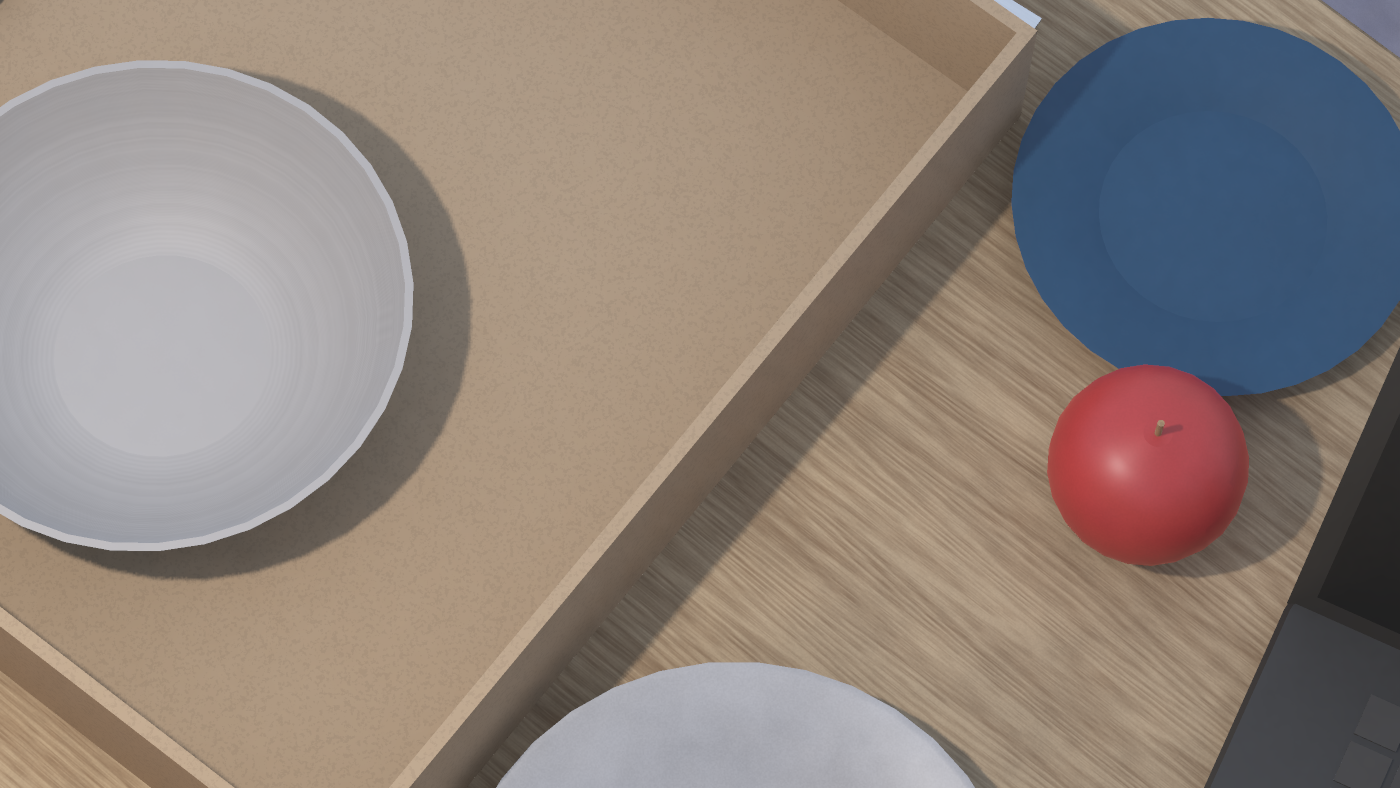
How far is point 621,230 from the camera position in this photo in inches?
67.54

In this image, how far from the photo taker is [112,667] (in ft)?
5.421

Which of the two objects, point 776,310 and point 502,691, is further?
point 776,310

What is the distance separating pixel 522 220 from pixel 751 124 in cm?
9.4

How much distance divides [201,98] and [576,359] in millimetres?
166

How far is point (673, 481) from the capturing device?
1.618 m

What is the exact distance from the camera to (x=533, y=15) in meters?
1.746

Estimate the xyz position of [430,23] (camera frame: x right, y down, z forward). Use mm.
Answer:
(-101, -139, 1744)

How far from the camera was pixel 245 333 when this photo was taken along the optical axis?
169.4 cm

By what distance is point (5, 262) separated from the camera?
5.540 feet

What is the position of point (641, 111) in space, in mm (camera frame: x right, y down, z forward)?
(-22, -106, 1733)

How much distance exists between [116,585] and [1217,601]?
396 millimetres

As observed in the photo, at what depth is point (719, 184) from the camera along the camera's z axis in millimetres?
1723

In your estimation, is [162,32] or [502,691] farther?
[162,32]

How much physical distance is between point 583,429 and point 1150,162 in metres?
0.236

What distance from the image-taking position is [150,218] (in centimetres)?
170.6
